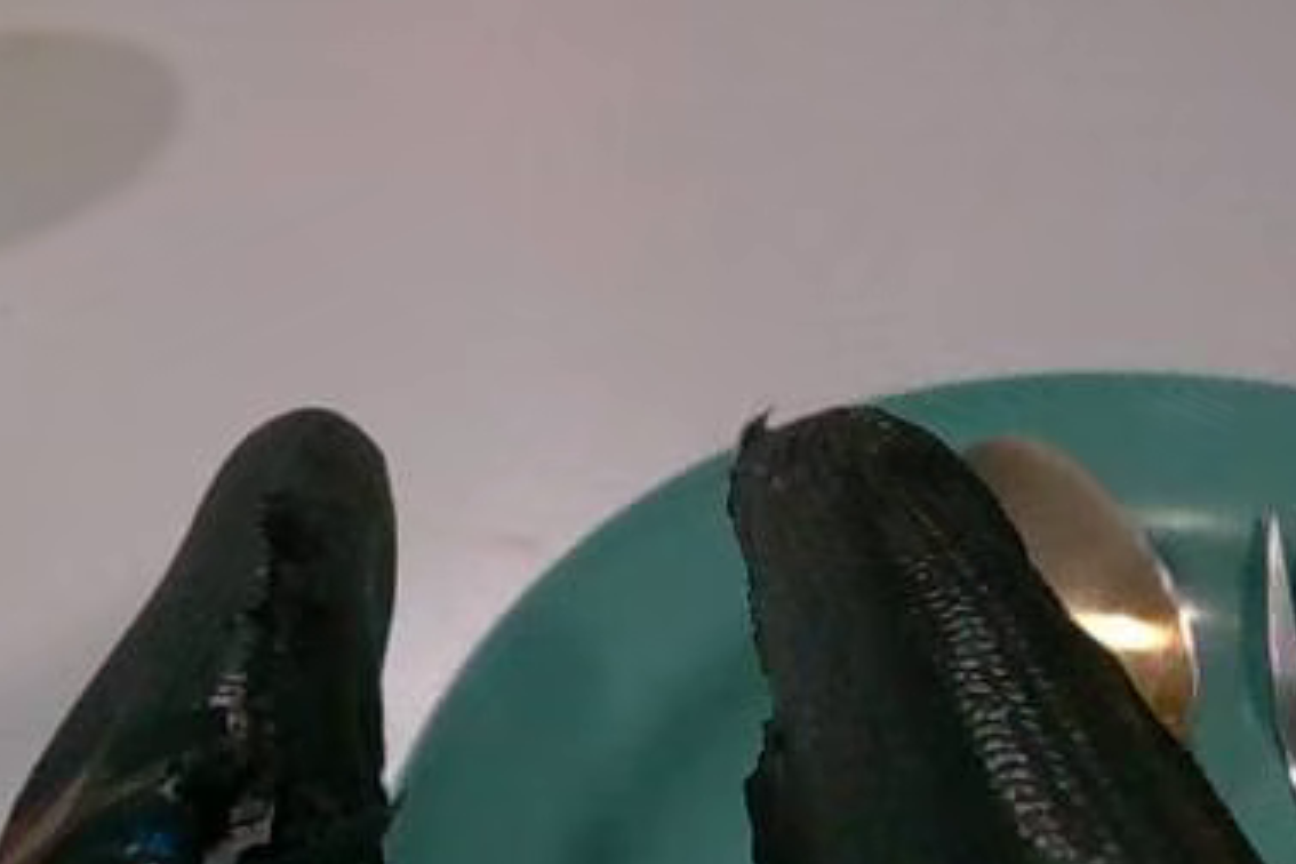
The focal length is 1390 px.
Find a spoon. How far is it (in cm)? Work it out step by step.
Location: (1095, 553)
Edge pixels: (1006, 439), (1195, 691)
Span in pixels = √((1195 - 1006)² + (691 - 439)²) = 315 px
Actual span ≈ 4.5 cm
Distance = focal length × actual span / span in pixels = 1390 × 4.5 / 315 = 19.9 cm
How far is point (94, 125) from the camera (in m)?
0.407
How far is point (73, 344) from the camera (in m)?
0.321
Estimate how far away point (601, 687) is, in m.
0.198
